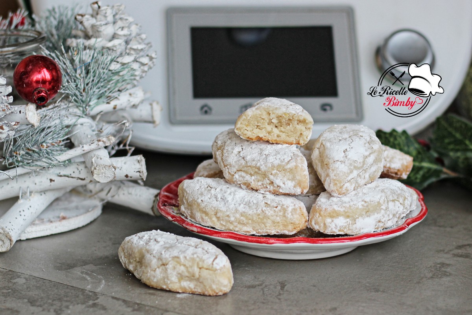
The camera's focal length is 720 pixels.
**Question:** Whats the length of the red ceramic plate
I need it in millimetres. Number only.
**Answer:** 149

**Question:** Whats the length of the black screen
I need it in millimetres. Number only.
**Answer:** 115

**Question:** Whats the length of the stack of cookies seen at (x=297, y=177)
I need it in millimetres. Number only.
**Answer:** 127

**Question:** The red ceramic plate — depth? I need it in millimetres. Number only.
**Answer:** 391

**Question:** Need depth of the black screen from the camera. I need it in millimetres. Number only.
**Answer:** 580

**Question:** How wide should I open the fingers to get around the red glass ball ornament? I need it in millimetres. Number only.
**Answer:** 30

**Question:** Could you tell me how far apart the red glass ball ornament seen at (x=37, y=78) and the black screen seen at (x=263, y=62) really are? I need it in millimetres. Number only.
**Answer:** 211

